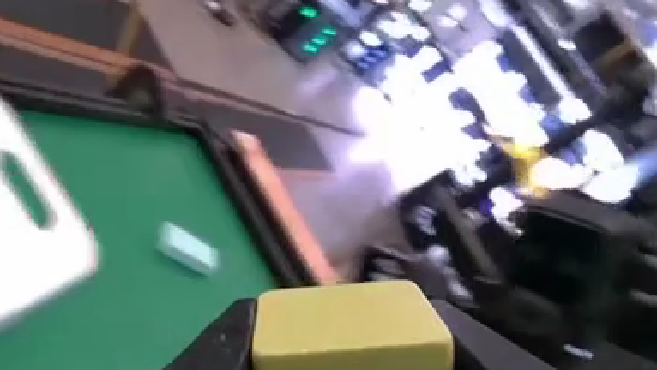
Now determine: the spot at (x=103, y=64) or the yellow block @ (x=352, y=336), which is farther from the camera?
the spot at (x=103, y=64)
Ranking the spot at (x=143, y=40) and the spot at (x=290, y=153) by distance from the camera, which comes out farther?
the spot at (x=290, y=153)
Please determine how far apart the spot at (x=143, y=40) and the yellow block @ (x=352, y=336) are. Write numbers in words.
two hundred ninety-seven centimetres
